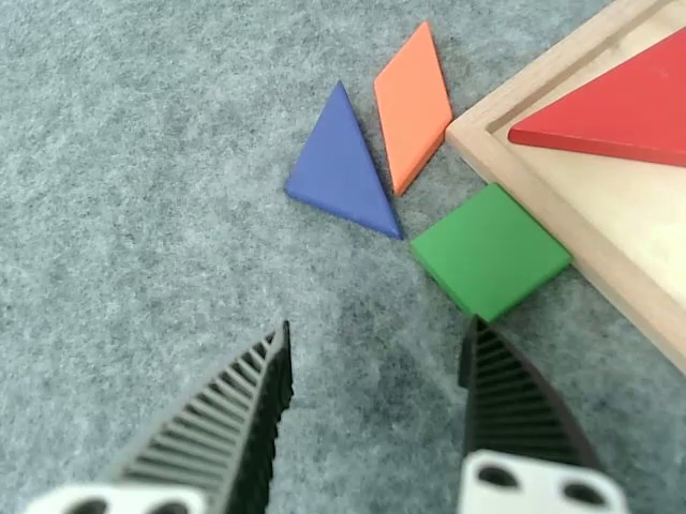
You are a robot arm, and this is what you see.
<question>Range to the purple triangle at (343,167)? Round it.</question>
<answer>Approximately 17 cm.</answer>
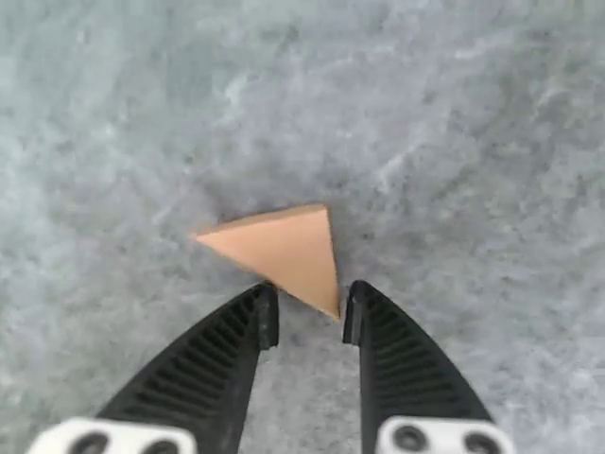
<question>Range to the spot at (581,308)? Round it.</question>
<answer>Approximately 14 cm.</answer>
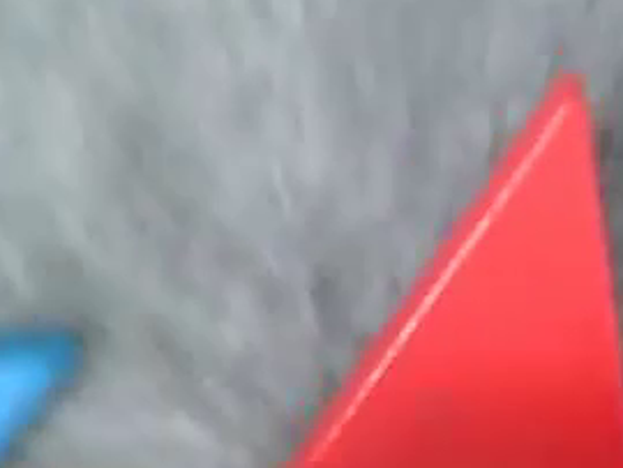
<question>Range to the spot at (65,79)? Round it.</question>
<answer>Approximately 12 cm.</answer>
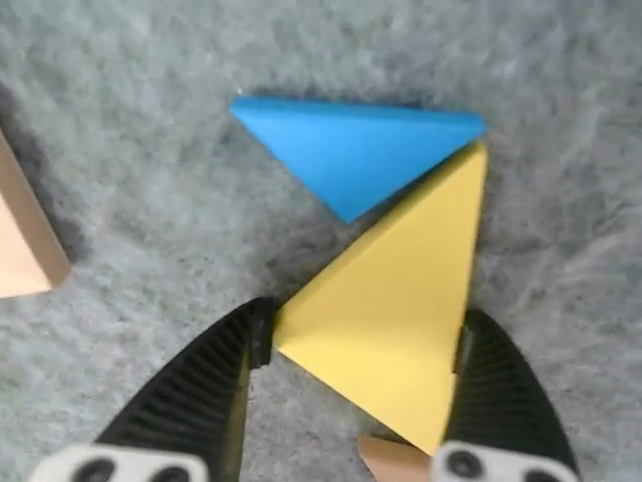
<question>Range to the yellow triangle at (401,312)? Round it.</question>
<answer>Approximately 11 cm.</answer>
